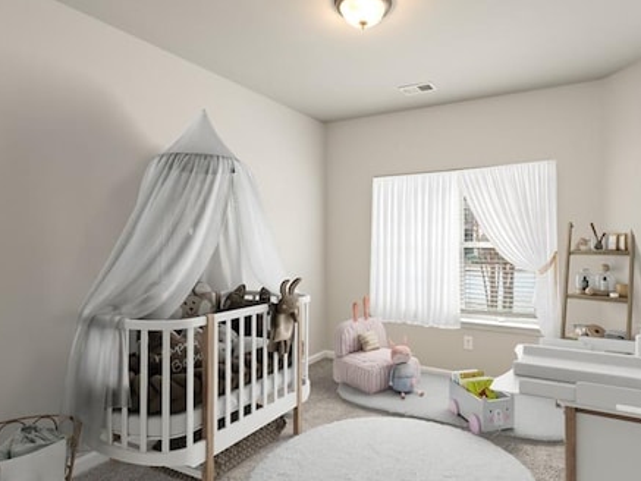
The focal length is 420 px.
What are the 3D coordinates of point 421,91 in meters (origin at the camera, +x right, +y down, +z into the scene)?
(0.91, -1.31, 3.65)

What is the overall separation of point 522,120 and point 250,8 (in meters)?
2.47

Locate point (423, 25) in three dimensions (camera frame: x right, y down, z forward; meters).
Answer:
(0.64, -1.31, 2.54)

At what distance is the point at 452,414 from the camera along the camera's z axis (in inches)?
117

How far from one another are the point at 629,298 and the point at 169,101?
3595mm

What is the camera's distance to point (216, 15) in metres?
2.60

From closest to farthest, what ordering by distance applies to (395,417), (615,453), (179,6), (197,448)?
(615,453) < (197,448) < (179,6) < (395,417)

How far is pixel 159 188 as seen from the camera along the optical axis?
2583mm

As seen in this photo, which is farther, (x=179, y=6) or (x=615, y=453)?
(x=179, y=6)

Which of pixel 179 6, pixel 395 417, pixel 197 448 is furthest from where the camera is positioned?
pixel 395 417

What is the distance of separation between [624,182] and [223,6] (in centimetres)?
304

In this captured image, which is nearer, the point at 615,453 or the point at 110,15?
the point at 615,453

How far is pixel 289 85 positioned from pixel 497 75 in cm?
172

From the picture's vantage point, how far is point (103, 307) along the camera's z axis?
2.35 m

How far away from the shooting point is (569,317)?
3361mm

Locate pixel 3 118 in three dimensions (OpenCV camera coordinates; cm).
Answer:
(-158, -62, 236)

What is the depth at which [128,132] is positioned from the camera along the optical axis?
2.90 meters

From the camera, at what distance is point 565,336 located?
10.3 feet

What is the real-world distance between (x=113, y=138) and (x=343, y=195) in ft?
7.84

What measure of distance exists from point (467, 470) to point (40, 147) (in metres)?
2.94

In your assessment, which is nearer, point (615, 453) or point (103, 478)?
point (615, 453)

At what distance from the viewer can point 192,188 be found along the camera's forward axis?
8.64ft

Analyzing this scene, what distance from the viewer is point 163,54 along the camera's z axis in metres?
3.12
